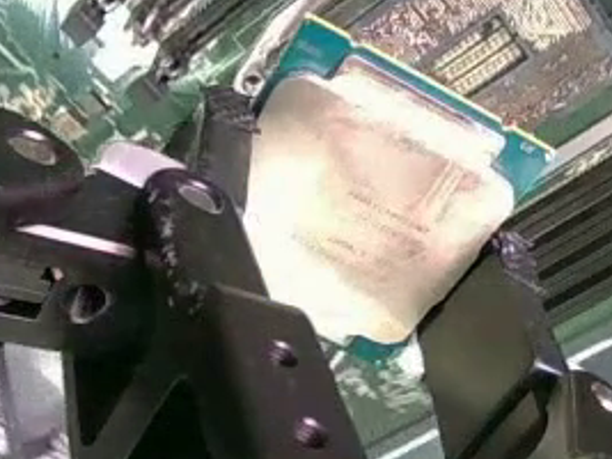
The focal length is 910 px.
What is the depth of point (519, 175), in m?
0.142
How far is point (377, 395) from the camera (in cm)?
28.3
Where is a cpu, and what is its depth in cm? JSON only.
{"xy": [379, 189], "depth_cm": 14.3}
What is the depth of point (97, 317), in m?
0.106
